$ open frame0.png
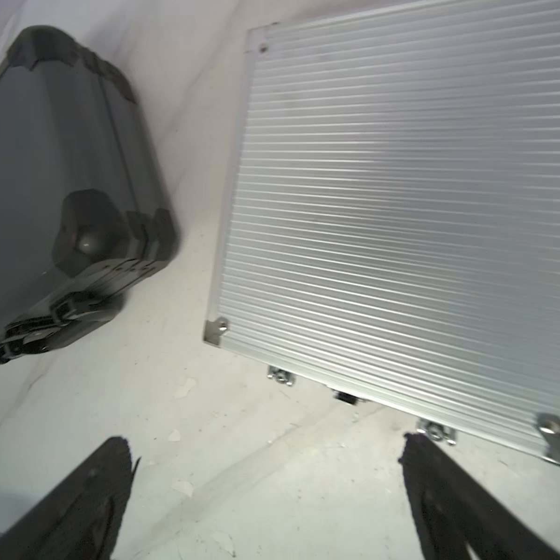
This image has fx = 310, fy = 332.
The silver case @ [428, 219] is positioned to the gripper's right.
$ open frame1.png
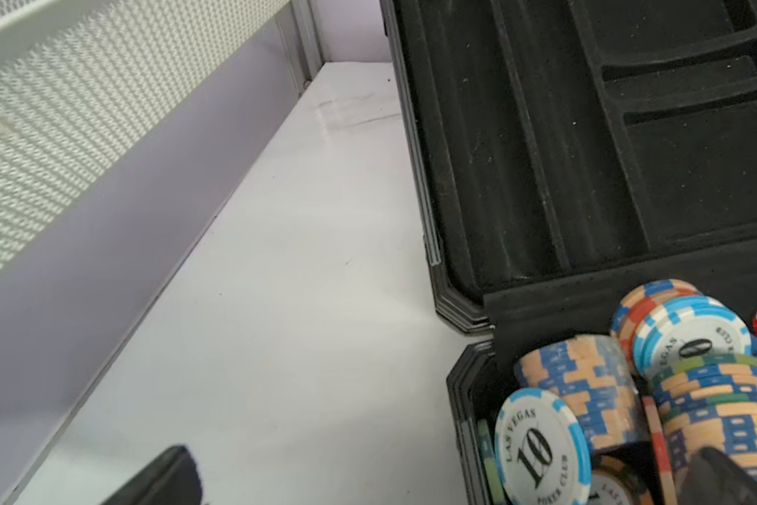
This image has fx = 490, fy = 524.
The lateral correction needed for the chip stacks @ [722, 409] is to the right.
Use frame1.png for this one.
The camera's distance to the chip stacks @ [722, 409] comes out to 6.1 inches.
